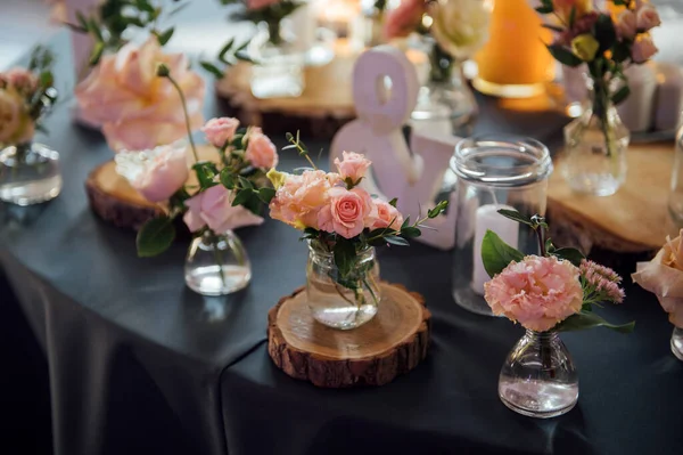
direct distance the tall glass vase with flowers near (x=545, y=315)–pixel (x=615, y=206) (m): 0.4
camera-nearest of the pink carnation near (x=536, y=292) and pixel (x=447, y=3): pink carnation near (x=536, y=292)
depth offset the glass candle holder near (x=490, y=194) relative to the pink rose bouquet near (x=340, y=213) (m): 0.2
depth to the tall glass vase with flowers near (x=545, y=315) (m): 1.1
the tree slice coaster near (x=352, y=346) distance from the pink carnation near (x=536, y=292) (m): 0.2
which nearer pixel (x=117, y=71) or the tree slice coaster near (x=352, y=346): tree slice coaster near (x=352, y=346)
pixel (x=615, y=206) depth from viewpoint (m): 1.5
lens-to-pixel (x=178, y=299) distance (m): 1.4
